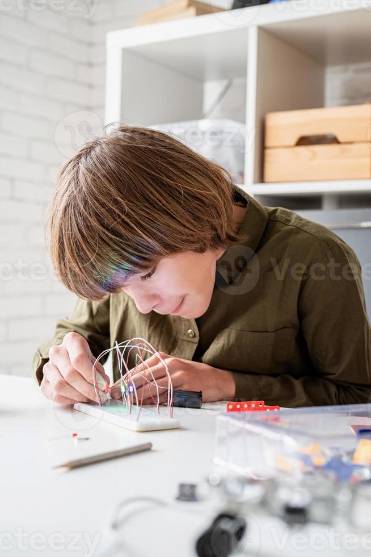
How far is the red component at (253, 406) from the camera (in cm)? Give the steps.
Opposite edges: (226, 407), (278, 405)
Real size across the view ≈ 6.9 cm
Apparent size = sqrt((278 - 226)^2 + (407 - 405)^2) = 52 px
Focal length ≈ 660 px
Depth = focal length * real size / apparent size = 660 * 6.9 / 52 = 87.6 cm
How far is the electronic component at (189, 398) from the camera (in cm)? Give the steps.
Opposite edges: (172, 398), (202, 400)
Real size across the view ≈ 4.4 cm
Apparent size = sqrt((202 - 172)^2 + (400 - 398)^2) = 30 px
Depth = focal length * real size / apparent size = 660 * 4.4 / 30 = 96.8 cm
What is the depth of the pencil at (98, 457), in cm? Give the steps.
Opposite edges: (57, 468), (152, 445)
Real size across the view ≈ 9.9 cm
Apparent size = sqrt((152 - 57)^2 + (468 - 445)^2) = 98 px
Depth = focal length * real size / apparent size = 660 * 9.9 / 98 = 66.7 cm
